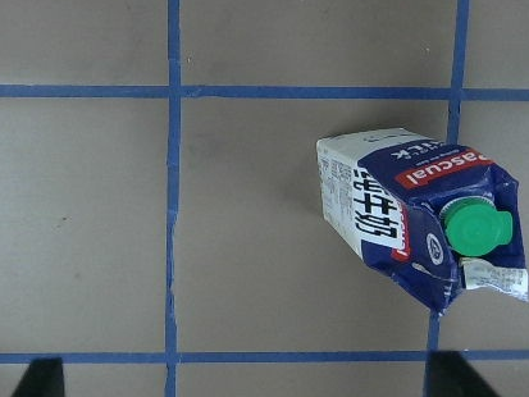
- TCP to the carton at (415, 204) along tool axis (centimetres): 16.7
- lateral and vertical end effector move to the carton (centimetres): right by 10.7, up by 1.1
